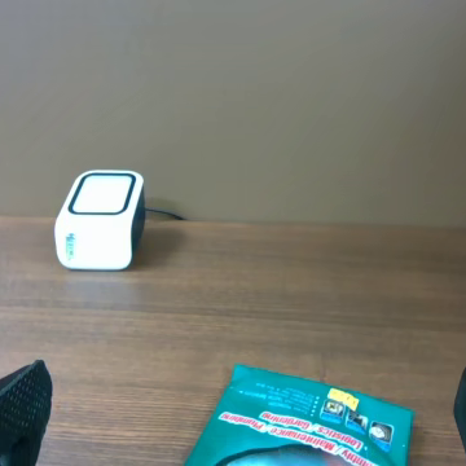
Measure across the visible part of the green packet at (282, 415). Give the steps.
Actual span ≈ 14.0 cm
Endpoints: (212, 415), (412, 415)
Apparent span = 412 - 212 = 200 px
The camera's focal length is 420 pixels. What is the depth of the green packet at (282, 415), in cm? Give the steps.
Distance from the camera = focal length * actual span / apparent span = 420 * 14.0 / 200 = 29.4 cm
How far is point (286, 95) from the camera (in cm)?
57.3
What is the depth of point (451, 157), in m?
0.606
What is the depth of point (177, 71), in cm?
56.2
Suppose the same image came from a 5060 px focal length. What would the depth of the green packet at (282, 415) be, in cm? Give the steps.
Distance from the camera = focal length * actual span / apparent span = 5060 * 14.0 / 200 = 354.2 cm
